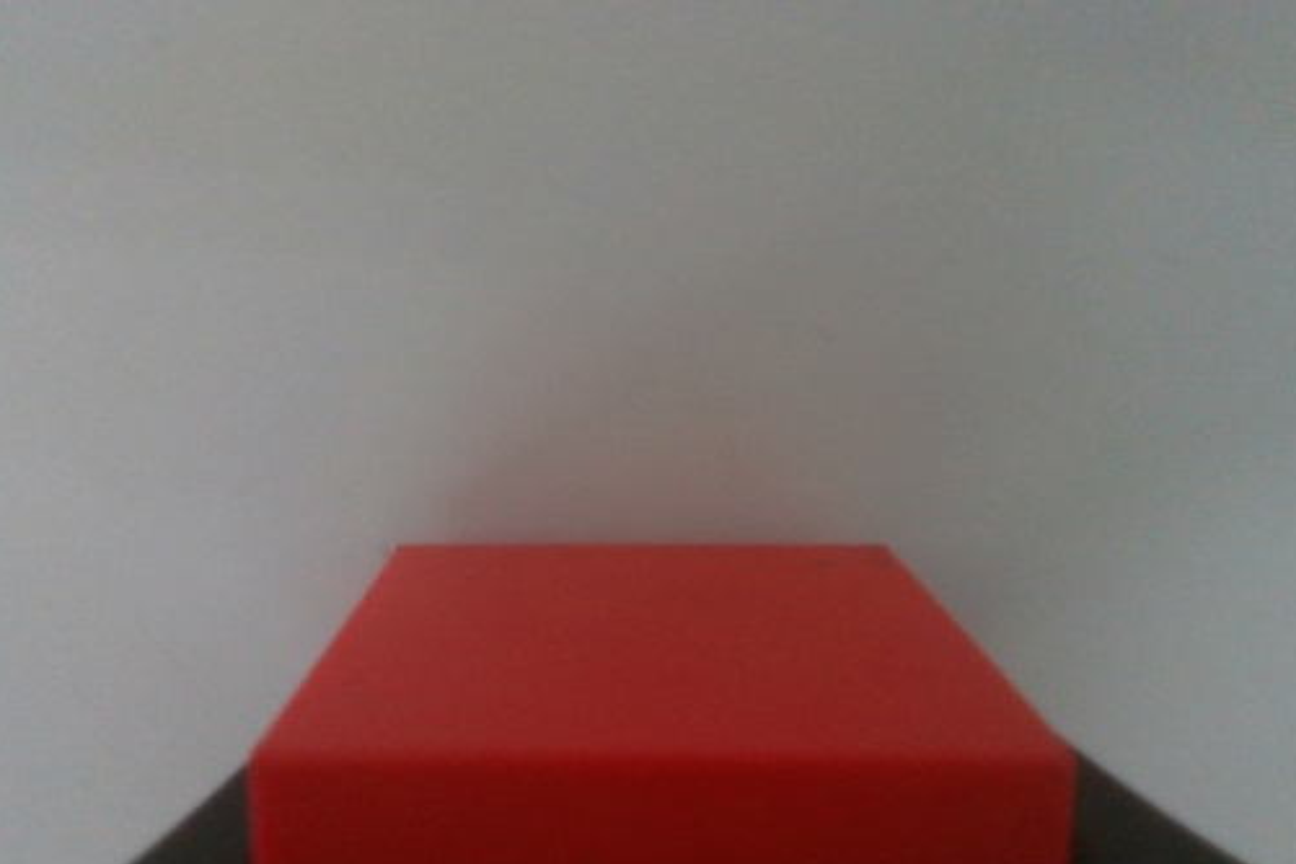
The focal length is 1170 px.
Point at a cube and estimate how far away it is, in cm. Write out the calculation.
Position in the image: (660, 738)
Opposite edges: (265, 738), (1059, 738)
Apparent span = 1059 - 265 = 794 px
Real span ≈ 5.7 cm
Depth = focal length * real span / apparent span = 1170 * 5.7 / 794 = 8.4 cm
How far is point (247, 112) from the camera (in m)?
0.14
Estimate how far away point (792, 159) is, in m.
0.14
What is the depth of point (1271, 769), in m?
0.14
